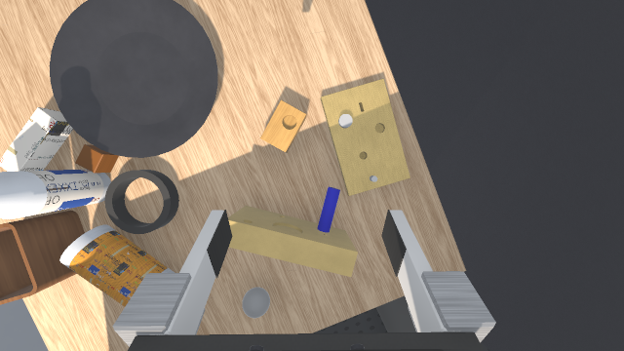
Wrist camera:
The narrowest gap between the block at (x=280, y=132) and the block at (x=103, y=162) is 9.0 inches.
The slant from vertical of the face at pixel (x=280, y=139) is 90°.
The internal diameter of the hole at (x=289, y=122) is 0.9 inches.
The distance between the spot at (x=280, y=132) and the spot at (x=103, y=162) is 10.5 inches.
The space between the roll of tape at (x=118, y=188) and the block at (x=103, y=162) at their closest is 0.9 inches.
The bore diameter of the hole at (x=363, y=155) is 0.5 inches.
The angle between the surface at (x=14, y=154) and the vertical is 90°.
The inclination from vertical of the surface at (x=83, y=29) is 70°.
